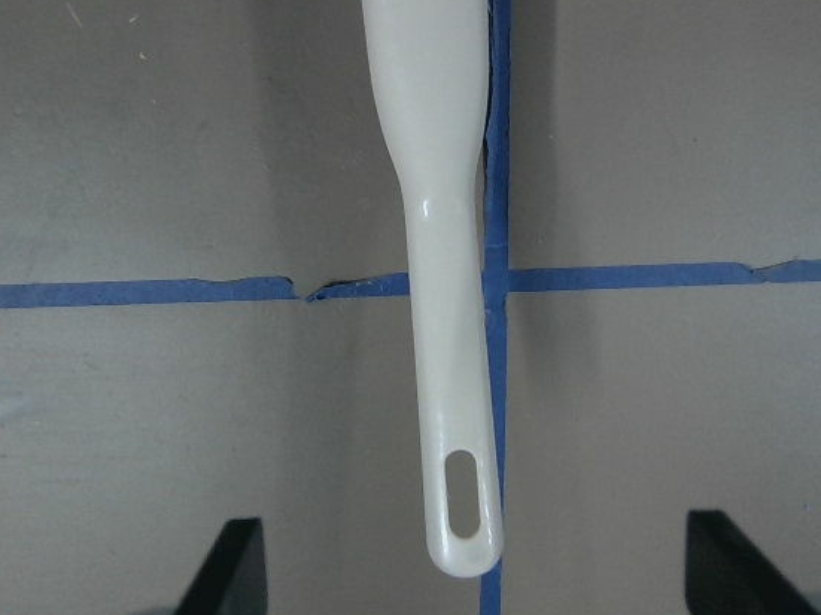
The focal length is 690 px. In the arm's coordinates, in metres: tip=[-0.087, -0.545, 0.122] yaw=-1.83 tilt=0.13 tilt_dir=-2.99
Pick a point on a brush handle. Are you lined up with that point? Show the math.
Brush handle: pixel (438, 219)
Spot straight below the gripper: (450, 431)
Gap right in the picture ≈ -0.001 m
Gap up in the picture ≈ 0.063 m
Picture right, in the arm's axes = (cos(yaw), sin(yaw)) = (cos(-1.83), sin(-1.83)) = (-0.256, -0.967)
Picture up, in the arm's axes = (-sin(yaw), cos(yaw)) = (0.967, -0.256)
Move = gap right × picture right + gap up × picture up = -0.001 × (-0.256, -0.967) + 0.063 × (0.967, -0.256) = (0.061, -0.015) m
New position = tip + move = (-0.087, -0.545) + (0.061, -0.015) = (-0.026, -0.560) m
Distance to move = √(0.061² + (-0.015)²) = 0.063 m
Lined up (within 0.02 m)? 0.063 ≥ 0.02, so no
